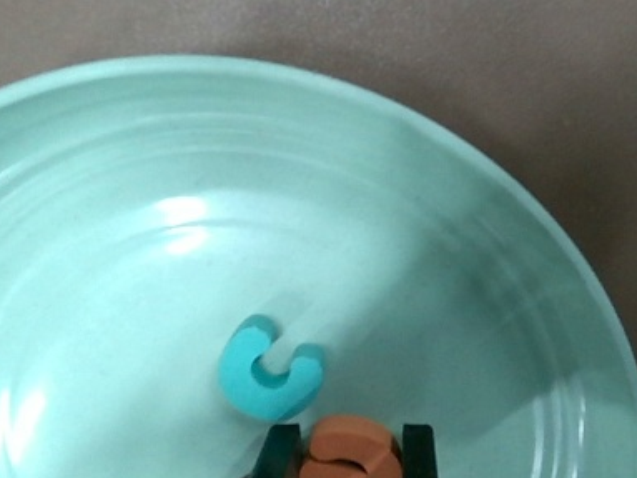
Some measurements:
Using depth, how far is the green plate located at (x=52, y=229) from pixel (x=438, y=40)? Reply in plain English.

The 3D distance between the green plate located at (x=52, y=229) and pixel (x=438, y=40) comes to 3.8 inches.

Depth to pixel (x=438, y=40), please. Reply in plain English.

Pixel (x=438, y=40) appears at a camera distance of 5.6 inches.

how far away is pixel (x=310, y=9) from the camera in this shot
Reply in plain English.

From the lens, pixel (x=310, y=9) is about 5.7 inches away.

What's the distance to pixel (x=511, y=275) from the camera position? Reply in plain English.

The depth of pixel (x=511, y=275) is 5.5 inches.

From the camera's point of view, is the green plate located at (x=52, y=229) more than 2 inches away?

Yes

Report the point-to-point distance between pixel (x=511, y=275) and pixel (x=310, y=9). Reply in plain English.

The distance from pixel (x=511, y=275) to pixel (x=310, y=9) is 2.9 inches.

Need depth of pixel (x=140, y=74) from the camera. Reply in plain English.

The z-distance from the camera to pixel (x=140, y=74) is 4.9 inches.

